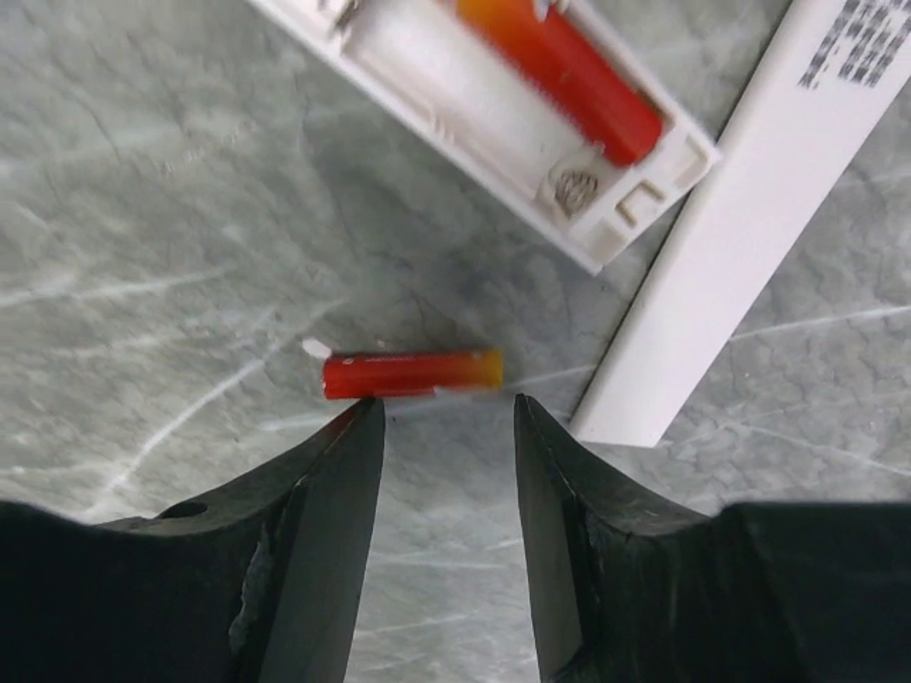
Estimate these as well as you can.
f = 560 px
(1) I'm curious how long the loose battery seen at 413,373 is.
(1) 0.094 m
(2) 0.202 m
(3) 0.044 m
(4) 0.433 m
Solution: (3) 0.044 m
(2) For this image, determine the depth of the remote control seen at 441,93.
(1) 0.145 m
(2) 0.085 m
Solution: (2) 0.085 m
